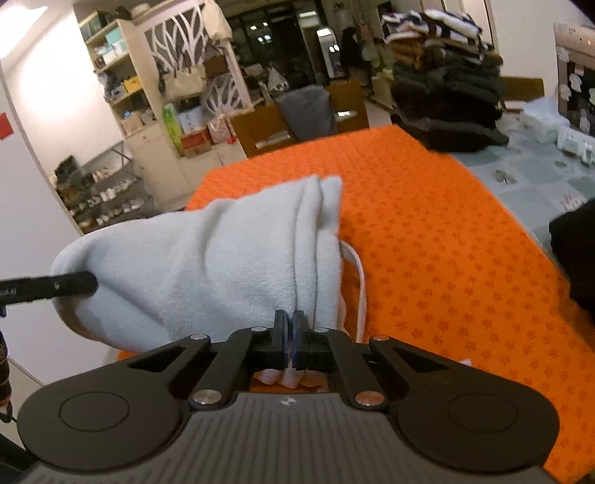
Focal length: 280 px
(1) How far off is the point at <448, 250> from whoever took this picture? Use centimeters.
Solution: about 31.4 centimeters
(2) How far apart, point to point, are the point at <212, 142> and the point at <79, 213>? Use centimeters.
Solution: about 169.1 centimeters
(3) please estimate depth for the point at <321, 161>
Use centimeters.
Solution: about 59.1 centimeters
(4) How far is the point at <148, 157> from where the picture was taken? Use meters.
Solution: about 2.275 meters
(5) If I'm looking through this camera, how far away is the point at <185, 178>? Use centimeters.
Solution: about 244.6 centimeters
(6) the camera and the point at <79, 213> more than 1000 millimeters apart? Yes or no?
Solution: yes
